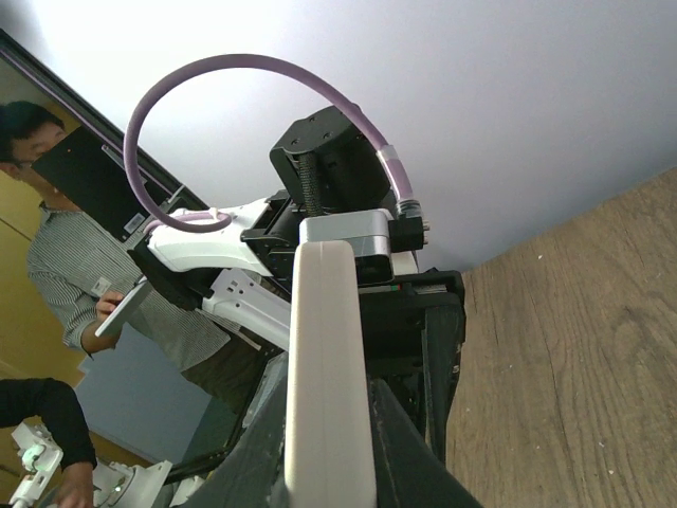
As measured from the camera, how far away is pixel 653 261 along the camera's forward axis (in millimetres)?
487

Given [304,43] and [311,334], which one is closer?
[311,334]

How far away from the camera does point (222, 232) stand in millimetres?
396

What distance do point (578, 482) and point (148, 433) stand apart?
317.0 centimetres

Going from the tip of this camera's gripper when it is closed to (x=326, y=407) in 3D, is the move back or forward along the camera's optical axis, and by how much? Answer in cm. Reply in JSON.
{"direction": "back", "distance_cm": 2.9}

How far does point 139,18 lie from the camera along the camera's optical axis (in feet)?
2.114

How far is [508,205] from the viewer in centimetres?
71.9

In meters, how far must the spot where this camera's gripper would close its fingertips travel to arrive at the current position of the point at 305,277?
0.031

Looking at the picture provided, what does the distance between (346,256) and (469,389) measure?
53.0 cm

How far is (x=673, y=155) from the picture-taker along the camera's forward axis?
2.008 ft

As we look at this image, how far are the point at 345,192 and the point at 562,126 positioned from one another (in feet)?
1.677

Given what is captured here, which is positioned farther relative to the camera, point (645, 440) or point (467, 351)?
point (467, 351)

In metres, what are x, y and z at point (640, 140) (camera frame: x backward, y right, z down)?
(-0.610, 0.454, -0.170)

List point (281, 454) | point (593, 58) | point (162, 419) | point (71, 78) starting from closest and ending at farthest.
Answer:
point (281, 454) < point (593, 58) < point (71, 78) < point (162, 419)

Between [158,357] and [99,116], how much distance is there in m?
2.987

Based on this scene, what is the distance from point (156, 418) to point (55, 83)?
2.867 m

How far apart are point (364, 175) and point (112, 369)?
3.403m

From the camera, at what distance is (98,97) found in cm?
75.2

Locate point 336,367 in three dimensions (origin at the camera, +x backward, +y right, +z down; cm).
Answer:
(-7.1, 0.0, 2.0)

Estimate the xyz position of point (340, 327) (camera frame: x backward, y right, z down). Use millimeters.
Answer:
(-78, 1, 14)

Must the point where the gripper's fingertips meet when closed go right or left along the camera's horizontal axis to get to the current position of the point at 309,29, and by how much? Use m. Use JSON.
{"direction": "left", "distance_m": 0.042}

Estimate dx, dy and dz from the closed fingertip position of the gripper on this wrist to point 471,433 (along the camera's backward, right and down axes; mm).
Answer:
(-415, 166, 189)

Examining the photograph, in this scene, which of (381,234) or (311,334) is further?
(381,234)

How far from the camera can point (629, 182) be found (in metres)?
0.650

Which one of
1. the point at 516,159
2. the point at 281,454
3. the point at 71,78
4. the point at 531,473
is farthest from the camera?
the point at 71,78

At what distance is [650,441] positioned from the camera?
1.213 feet

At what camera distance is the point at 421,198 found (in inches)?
29.43
